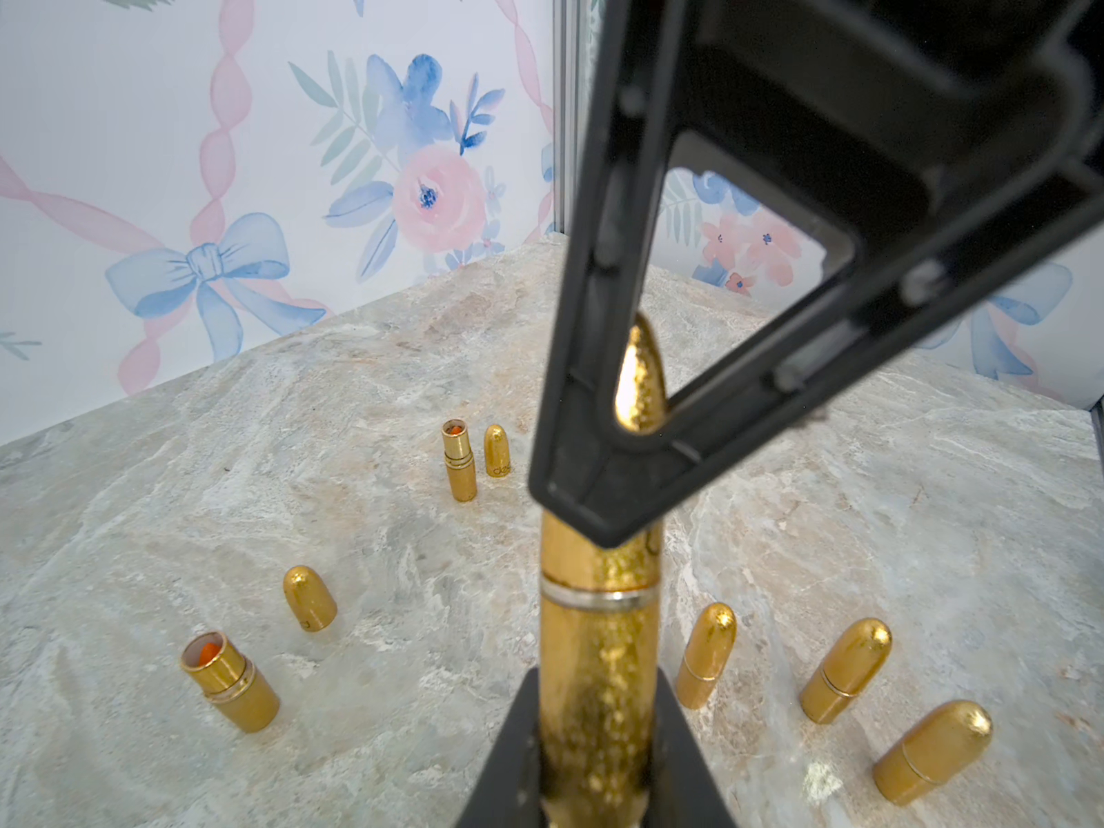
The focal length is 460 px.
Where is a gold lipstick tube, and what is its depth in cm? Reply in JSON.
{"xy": [459, 458], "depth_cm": 31.7}
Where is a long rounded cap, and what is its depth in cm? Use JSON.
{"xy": [850, 665], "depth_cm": 21.3}
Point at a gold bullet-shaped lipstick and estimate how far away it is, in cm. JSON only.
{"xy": [597, 584], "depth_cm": 6.5}
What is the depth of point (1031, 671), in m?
0.27
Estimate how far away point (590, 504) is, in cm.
6.1
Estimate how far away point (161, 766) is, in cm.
21.5
